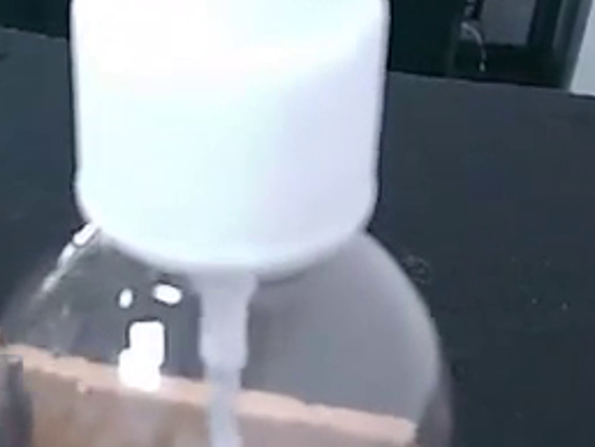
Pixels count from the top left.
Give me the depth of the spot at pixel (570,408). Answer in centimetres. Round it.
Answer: 21
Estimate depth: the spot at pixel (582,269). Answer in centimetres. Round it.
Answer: 24
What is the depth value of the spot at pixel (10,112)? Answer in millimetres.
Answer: 273
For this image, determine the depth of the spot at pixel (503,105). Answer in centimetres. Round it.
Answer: 30
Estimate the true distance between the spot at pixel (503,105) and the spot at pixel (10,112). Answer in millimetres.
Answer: 133
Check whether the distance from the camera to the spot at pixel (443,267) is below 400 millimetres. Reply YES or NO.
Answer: YES
